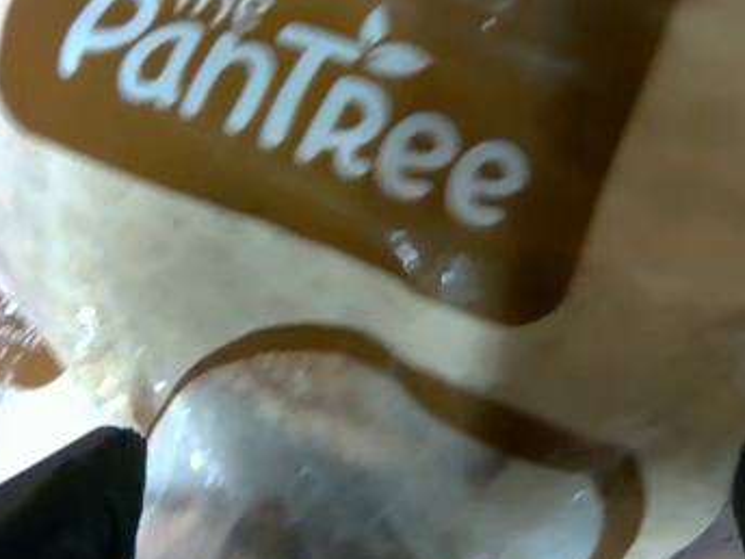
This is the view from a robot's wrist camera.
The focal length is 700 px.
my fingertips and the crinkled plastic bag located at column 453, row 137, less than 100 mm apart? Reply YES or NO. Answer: YES.
